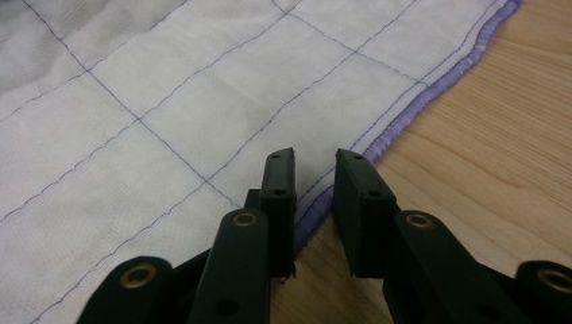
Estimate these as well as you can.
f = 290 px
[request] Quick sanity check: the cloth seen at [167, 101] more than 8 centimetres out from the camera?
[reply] Yes
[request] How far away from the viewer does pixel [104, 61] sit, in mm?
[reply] 149 millimetres or so.
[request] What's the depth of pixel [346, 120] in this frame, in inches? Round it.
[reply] Roughly 5 inches from the viewpoint.
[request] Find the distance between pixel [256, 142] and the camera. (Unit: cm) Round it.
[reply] 12 centimetres, roughly.
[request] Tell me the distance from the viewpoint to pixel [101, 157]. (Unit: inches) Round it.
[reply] Pixel [101, 157] sits about 5 inches away.
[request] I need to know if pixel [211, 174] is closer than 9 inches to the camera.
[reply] Yes
